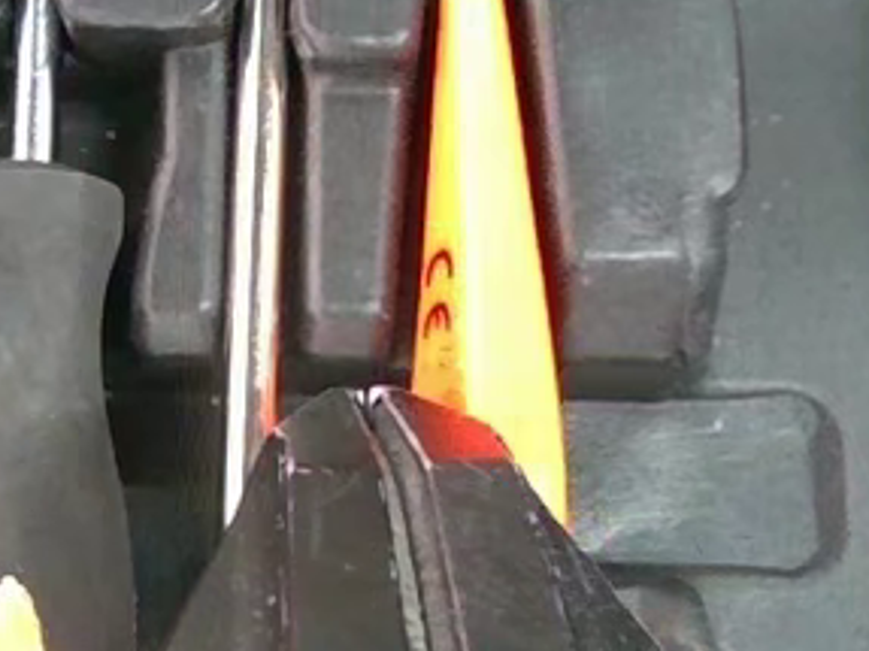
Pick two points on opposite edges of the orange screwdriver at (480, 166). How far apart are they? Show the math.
Actual size ≈ 1.2 cm
Endpoints: (412, 169), (539, 164)
Size in the image = √((539 - 412)² + (169 - 164)²) = 127 px
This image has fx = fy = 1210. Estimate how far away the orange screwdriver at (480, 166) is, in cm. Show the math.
Distance = focal length × actual size / size in the image = 1210 × 1.2 / 127 = 11.4 cm
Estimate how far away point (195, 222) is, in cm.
10.9
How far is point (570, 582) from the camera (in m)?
0.070
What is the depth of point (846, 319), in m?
0.121
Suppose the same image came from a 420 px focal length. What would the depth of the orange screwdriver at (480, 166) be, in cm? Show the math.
Distance = focal length × actual size / size in the image = 420 × 1.2 / 127 = 4.0 cm
